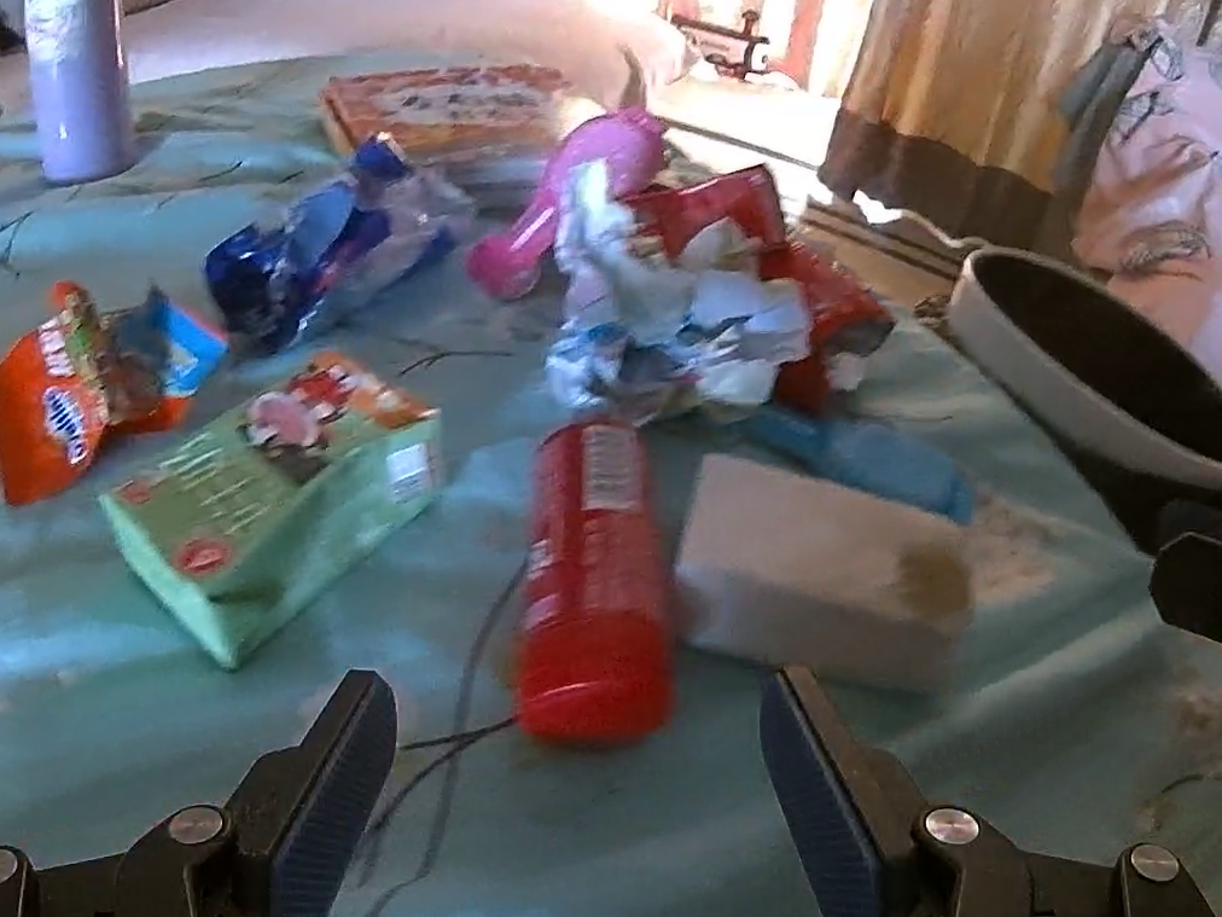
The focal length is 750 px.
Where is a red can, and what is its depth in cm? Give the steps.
Pixel: (589, 586)
Endpoints: (525, 581), (671, 584)
Apparent size = √((671 - 525)² + (584 - 581)²) = 146 px
True size ≈ 3.4 cm
Depth = focal length × true size / apparent size = 750 × 3.4 / 146 = 17.5 cm
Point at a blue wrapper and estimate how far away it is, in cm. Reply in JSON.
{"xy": [330, 254], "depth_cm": 25.0}
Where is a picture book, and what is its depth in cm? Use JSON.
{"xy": [451, 109], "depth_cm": 38.5}
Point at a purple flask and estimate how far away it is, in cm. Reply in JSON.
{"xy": [70, 24], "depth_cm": 28.1}
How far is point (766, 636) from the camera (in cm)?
18.0
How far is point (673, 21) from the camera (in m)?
2.881
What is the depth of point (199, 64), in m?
1.129
